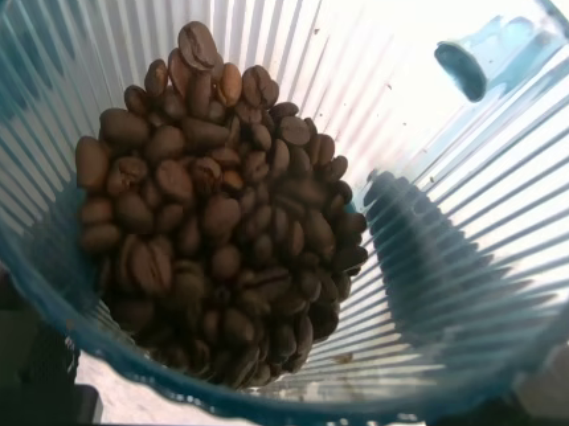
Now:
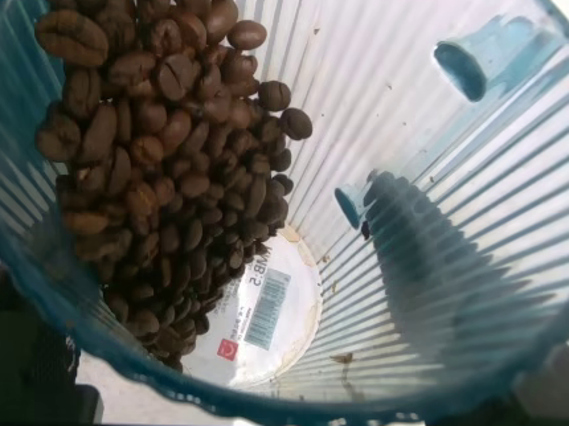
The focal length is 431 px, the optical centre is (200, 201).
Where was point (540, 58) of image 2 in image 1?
moved
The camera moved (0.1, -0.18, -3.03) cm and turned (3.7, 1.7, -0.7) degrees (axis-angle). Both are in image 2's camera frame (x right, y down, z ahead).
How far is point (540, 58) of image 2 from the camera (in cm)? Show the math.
In image 1: it moved, so can't triangulate
Depth by eye ≈ 10.2 cm
